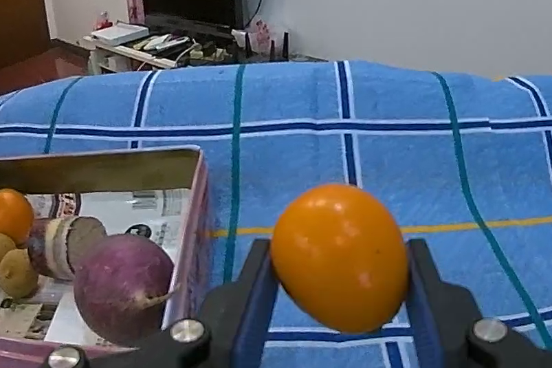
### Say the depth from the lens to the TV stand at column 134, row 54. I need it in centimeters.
~176.5 cm

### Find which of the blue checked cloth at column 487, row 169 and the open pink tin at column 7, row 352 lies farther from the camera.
the blue checked cloth

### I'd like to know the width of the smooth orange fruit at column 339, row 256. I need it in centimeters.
~3.4 cm

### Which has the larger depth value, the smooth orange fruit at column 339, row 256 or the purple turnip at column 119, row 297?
the purple turnip

